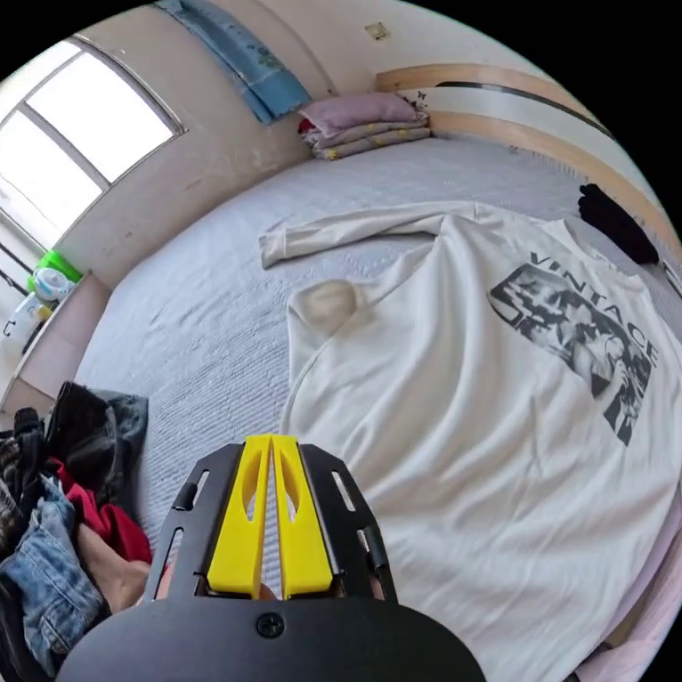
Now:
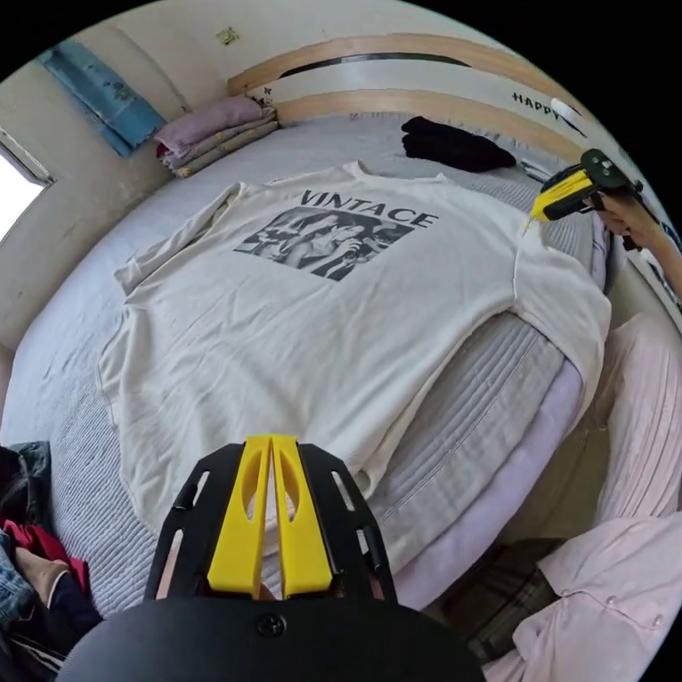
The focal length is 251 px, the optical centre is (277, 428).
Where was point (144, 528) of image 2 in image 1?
hidden
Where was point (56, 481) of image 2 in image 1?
[152, 452]
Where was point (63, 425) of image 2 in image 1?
[175, 388]
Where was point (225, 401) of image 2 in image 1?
[470, 453]
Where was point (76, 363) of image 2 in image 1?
[201, 320]
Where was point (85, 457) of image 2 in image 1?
[209, 442]
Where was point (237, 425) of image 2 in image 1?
[483, 489]
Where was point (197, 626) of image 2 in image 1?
on the gripper
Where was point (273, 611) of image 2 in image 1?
on the gripper
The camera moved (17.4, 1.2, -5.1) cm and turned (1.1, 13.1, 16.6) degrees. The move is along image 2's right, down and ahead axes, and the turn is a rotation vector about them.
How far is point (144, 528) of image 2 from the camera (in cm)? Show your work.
Match in image 1: hidden, so can't triangulate
Estimated depth ~ 25.5 cm
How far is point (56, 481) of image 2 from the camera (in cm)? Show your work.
Match in image 1: (152, 452)
Lens distortion: too large to triangulate
Estimated depth ~ 37.6 cm
